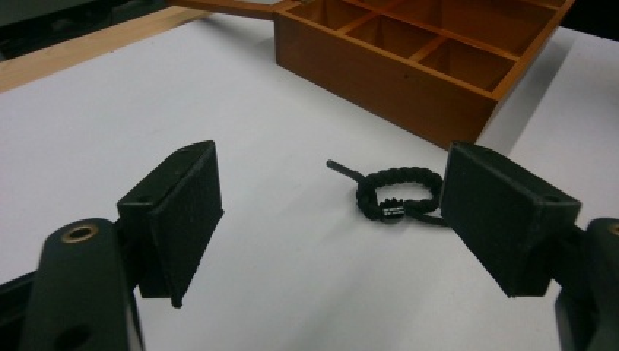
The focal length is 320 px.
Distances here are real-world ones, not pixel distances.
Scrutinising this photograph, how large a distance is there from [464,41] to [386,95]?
77mm

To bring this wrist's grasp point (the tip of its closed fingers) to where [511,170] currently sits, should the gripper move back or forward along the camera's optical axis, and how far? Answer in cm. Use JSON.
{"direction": "back", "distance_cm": 2.8}

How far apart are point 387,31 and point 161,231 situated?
0.278m

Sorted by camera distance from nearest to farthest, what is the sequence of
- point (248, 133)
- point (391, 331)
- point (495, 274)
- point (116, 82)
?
point (495, 274) < point (391, 331) < point (248, 133) < point (116, 82)

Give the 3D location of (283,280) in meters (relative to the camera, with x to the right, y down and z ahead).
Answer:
(-0.014, 0.056, 0.170)

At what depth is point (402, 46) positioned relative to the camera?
0.285 metres

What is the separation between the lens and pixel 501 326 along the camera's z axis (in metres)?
0.157

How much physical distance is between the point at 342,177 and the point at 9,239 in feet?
0.663

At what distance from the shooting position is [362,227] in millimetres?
193

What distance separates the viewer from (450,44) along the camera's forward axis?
0.838 ft

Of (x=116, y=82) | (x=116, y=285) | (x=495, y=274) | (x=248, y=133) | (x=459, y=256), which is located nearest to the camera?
(x=116, y=285)

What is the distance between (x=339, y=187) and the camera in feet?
0.702

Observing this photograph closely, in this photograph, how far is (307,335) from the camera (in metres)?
0.152

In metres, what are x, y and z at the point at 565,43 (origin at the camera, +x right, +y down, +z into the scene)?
(0.300, -0.155, 0.368)

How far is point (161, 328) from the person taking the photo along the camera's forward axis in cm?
15.2

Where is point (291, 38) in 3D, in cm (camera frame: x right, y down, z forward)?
(-1.6, -12.2, 28.1)

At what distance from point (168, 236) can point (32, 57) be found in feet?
1.301

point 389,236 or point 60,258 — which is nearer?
point 60,258

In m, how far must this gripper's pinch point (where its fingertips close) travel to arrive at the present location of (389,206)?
0.090

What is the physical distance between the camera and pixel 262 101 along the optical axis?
274 mm

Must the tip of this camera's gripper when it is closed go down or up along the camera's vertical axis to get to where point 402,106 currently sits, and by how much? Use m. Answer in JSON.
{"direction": "up", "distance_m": 0.056}

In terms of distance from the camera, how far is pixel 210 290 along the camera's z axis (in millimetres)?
165

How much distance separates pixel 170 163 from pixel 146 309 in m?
0.106

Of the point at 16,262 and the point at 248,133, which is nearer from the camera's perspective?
the point at 16,262

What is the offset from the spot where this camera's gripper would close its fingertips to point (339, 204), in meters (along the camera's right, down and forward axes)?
(0.009, 0.016, 0.093)

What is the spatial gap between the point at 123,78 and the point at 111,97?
29mm

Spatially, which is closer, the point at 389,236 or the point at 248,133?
the point at 389,236
